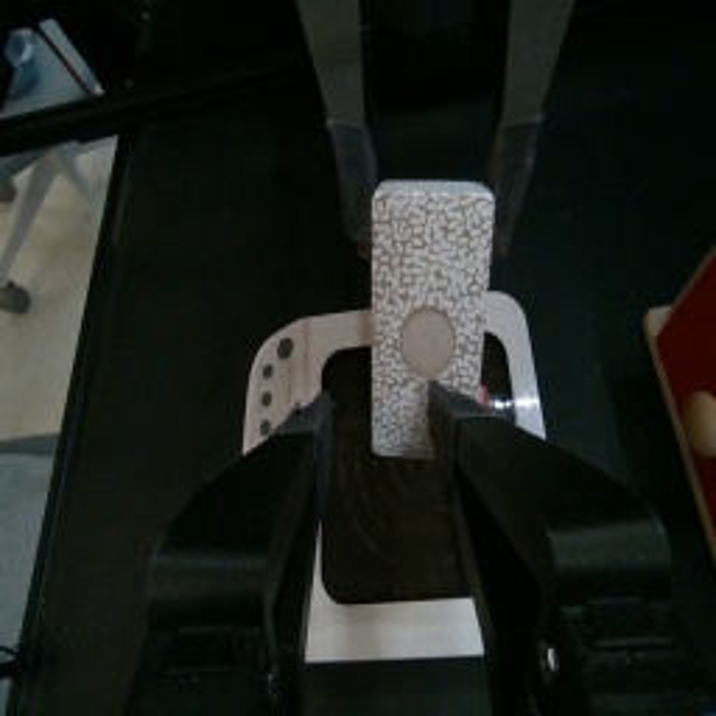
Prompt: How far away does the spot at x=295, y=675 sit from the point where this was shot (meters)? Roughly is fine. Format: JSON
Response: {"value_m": 0.10}

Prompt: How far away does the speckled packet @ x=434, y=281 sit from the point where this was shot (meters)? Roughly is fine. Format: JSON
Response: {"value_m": 0.14}

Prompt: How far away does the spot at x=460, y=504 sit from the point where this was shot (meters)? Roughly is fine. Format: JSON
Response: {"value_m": 0.12}

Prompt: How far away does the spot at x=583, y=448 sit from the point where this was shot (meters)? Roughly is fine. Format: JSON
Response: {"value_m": 0.26}

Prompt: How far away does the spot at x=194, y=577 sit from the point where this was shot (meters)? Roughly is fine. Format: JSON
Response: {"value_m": 0.07}

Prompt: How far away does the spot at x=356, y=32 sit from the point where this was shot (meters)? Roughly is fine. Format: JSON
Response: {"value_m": 0.13}

